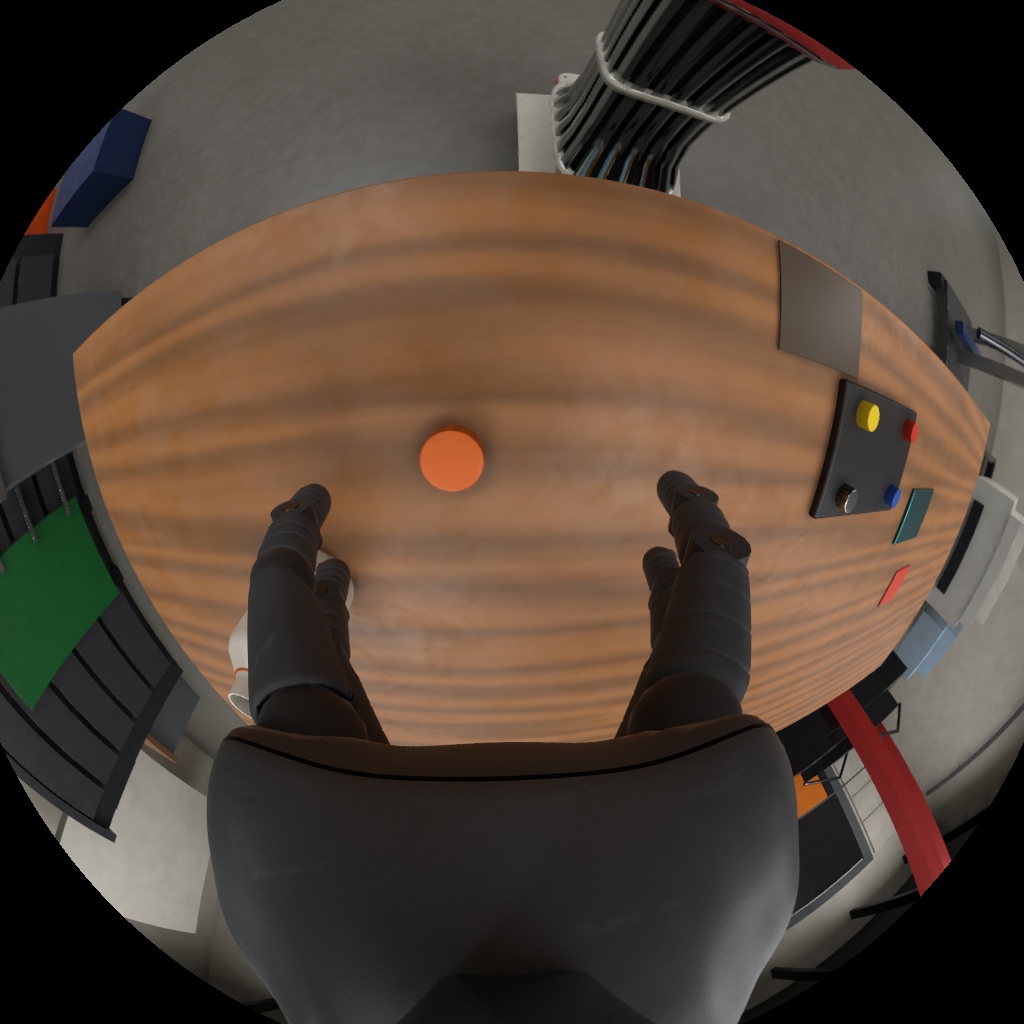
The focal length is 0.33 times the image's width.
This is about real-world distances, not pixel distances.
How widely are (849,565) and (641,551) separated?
0.373 metres

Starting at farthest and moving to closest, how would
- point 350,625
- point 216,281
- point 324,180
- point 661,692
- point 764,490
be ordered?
1. point 324,180
2. point 350,625
3. point 764,490
4. point 216,281
5. point 661,692

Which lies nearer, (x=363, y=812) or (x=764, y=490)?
(x=363, y=812)

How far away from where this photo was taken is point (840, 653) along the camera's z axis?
0.435 metres

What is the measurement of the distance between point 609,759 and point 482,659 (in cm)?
29.0

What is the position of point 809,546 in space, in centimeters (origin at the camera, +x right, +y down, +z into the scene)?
(32.6, 3.8, 26.9)

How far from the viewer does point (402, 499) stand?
21.6cm

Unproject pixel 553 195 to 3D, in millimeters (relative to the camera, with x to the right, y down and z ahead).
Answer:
(24, -182, 133)

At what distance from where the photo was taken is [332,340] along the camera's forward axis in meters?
0.165

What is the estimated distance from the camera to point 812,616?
1.100 feet

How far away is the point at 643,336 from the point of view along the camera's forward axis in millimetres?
176

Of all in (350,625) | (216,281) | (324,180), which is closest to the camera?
(216,281)

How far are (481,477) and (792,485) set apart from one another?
0.897 ft

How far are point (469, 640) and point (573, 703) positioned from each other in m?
0.168

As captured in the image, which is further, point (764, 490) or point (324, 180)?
point (324, 180)

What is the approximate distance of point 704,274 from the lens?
0.510 feet

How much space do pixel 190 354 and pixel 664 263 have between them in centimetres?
33.3

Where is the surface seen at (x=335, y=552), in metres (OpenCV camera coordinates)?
(-0.134, 0.031, 0.232)

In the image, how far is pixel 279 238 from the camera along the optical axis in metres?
0.126

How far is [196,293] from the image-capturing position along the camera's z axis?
0.421 ft

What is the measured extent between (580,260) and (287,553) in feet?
0.655

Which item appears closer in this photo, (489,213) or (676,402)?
(489,213)

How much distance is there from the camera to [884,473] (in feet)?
0.722
